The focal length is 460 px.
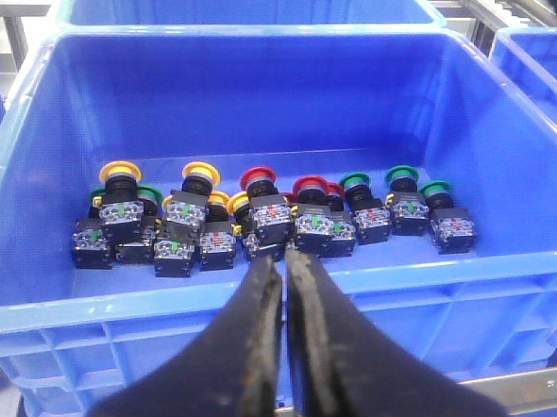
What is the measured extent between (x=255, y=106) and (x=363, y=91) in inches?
5.09

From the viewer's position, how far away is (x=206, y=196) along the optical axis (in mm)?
450

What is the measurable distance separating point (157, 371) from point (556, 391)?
0.42 m

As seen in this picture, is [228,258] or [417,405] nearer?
[417,405]

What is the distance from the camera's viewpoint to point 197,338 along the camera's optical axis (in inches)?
3.05

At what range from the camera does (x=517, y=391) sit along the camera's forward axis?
0.38 m

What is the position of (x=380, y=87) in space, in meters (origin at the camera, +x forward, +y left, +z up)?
(0.537, -0.121, 0.143)

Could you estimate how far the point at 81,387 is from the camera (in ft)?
0.93

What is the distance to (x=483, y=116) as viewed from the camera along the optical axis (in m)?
0.45

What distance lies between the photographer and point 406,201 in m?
0.50

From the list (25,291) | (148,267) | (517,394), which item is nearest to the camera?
(25,291)

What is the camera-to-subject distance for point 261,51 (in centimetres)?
47.8

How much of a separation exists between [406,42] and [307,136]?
0.16 m

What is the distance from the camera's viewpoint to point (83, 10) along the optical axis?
53.8 cm

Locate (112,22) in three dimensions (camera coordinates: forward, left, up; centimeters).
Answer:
(71.0, 25.7, 28.9)

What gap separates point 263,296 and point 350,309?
0.76 inches

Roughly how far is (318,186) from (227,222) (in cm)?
9.8

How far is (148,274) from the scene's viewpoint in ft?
1.47

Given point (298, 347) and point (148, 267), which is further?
point (148, 267)

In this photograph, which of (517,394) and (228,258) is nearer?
(517,394)

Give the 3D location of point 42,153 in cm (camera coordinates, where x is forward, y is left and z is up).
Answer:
(37.2, 18.8, 4.4)

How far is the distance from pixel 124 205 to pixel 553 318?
355 millimetres

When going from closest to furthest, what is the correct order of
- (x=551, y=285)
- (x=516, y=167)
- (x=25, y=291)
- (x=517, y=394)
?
(x=551, y=285) < (x=25, y=291) < (x=517, y=394) < (x=516, y=167)
